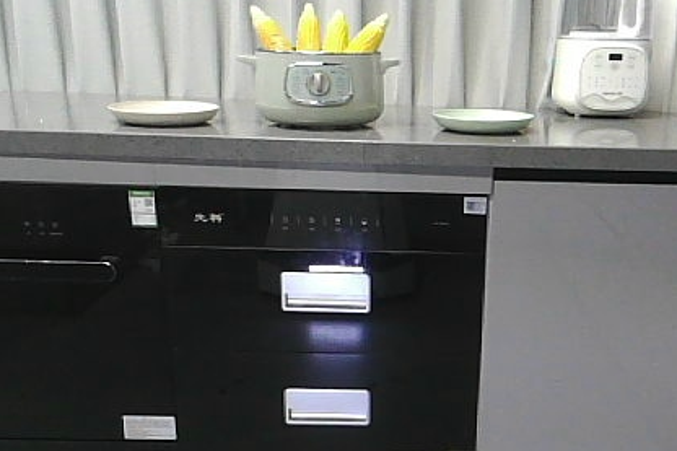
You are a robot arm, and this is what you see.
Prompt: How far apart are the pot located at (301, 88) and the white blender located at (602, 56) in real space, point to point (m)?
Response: 0.68

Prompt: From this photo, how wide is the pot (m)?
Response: 0.13

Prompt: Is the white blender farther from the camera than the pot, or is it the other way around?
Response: white blender

